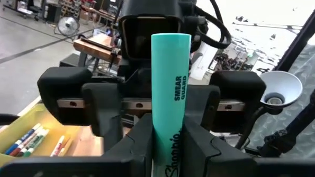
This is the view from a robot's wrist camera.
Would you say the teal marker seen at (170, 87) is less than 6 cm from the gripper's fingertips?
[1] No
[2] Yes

2

